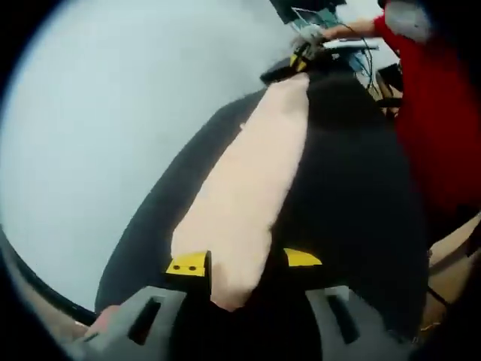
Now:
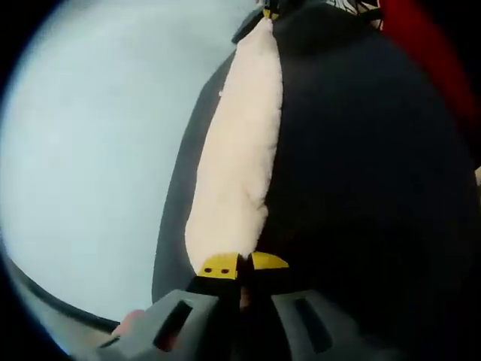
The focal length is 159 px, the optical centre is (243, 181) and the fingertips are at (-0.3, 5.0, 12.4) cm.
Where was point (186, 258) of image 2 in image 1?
[169, 256]
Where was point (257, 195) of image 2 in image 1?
[264, 224]
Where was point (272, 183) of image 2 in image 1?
[279, 218]
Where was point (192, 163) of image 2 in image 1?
[196, 175]
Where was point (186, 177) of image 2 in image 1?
[185, 182]
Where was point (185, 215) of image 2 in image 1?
[174, 218]
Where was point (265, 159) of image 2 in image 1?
[278, 197]
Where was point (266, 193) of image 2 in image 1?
[273, 225]
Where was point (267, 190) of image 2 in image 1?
[274, 222]
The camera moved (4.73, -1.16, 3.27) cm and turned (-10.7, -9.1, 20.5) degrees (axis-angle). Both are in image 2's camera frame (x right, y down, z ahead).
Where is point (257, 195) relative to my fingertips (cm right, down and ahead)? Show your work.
In image 1: (264, 224)
Lens distortion: small
With the camera's turn undone = (264, 224) rotated by (10.7, 9.1, -20.5) degrees = (298, 180)
Parallax in x = 298 - 257 = 41 px
Pixels from centre = 298 - 243 = 55 px
Depth = (focal length * move right - pixels from centre * move ahead) / parallax = (159 * 4.73 - 55 * 3.27) / 41 = (752.07 - 179.85) / 41 = 572.22 / 41 = 14.0 cm
Right of the camera = (x - centre x) * depth / focal length = (257 - 243) * 14.0 / 159 = 1.2 cm
Down from the camera = (y - centre y) * depth / focal length = (195 - 181) * 14.0 / 159 = 1.2 cm
From the fingertips = (right, down, depth) - fingertips = (1.2, 1.2, 14.0) - (-0.3, 5.0, 12.4) = (1.5, -3.8, 1.6) cm
Would closing now pinch that exact spot? no
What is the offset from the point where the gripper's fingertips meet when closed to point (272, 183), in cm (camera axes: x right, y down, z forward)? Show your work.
In image 1: (279, 218)
Lens distortion: small
With the camera's turn undone = (279, 218) rotated by (10.7, 9.1, -20.5) degrees = (311, 169)
Parallax in x = 311 - 272 = 39 px
Pixels from centre = 311 - 243 = 68 px
Depth = (focal length * move right - pixels from centre * move ahead) / parallax = (159 * 4.73 - 68 * 3.27) / 39 = (752.07 - 222.36) / 39 = 529.71 / 39 = 13.6 cm
Right of the camera = (x - centre x) * depth / focal length = (272 - 243) * 13.6 / 159 = 2.5 cm
Down from the camera = (y - centre y) * depth / focal length = (183 - 181) * 13.6 / 159 = 0.2 cm
From the fingertips = (right, down, depth) - fingertips = (2.5, 0.2, 13.6) - (-0.3, 5.0, 12.4) = (2.8, -4.8, 1.2) cm
Would closing now pinch that exact spot? no
